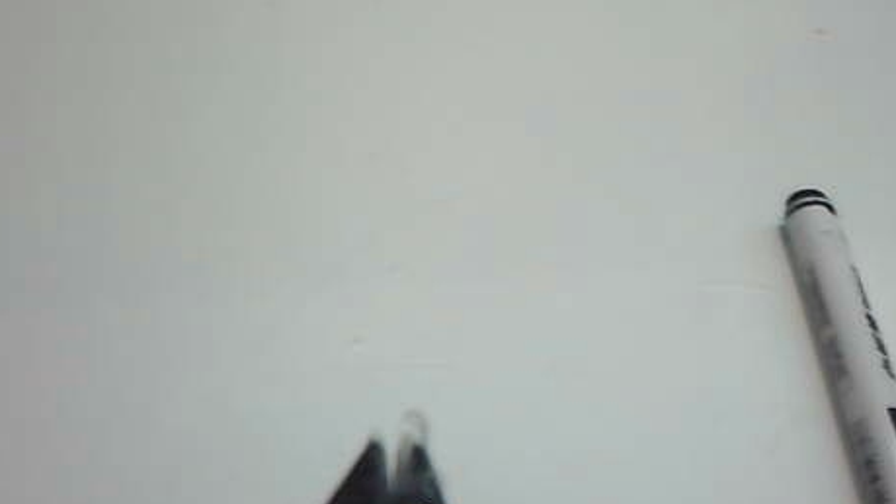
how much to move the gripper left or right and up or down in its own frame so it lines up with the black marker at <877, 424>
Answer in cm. 10.3 centimeters right and 8.7 centimeters down
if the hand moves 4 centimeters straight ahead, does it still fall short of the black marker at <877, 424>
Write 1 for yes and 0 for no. 1
